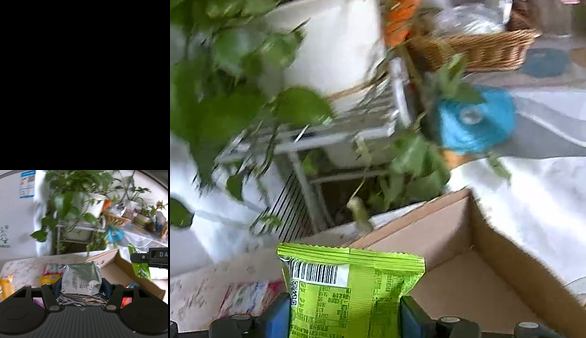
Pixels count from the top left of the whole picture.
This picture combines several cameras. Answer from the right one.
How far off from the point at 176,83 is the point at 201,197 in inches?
8.80

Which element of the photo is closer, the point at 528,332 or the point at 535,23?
the point at 528,332

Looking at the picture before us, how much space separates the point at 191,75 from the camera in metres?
0.293

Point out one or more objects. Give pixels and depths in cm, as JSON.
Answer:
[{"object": "green snack packet", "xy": [350, 324], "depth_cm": 12.1}]

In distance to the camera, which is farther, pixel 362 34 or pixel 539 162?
pixel 539 162

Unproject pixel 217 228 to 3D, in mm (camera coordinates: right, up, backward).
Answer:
(-244, -86, -496)

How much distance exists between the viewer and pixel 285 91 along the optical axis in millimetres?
349

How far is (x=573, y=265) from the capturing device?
554 mm

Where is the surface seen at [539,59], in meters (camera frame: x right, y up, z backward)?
(0.255, 0.179, -0.506)

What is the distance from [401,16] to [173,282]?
518 mm

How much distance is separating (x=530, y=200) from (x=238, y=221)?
46.8 cm

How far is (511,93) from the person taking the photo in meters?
0.425

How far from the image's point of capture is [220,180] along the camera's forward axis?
20.53 inches

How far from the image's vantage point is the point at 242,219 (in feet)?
1.843

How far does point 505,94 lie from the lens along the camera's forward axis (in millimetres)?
425

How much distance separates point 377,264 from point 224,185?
18.49 inches

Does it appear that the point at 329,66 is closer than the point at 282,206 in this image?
Yes

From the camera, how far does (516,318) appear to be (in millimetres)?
298
